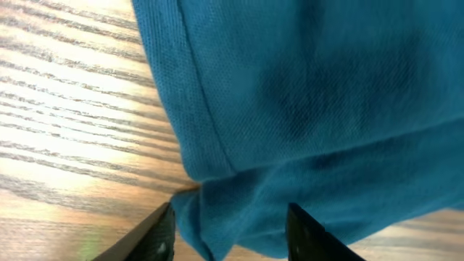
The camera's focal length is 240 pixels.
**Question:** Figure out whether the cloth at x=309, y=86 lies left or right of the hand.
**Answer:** right

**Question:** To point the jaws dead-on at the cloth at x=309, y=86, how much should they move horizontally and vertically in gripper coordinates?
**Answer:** right by 29 millimeters, then up by 49 millimeters

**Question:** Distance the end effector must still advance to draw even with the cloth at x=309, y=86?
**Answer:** 12 millimeters

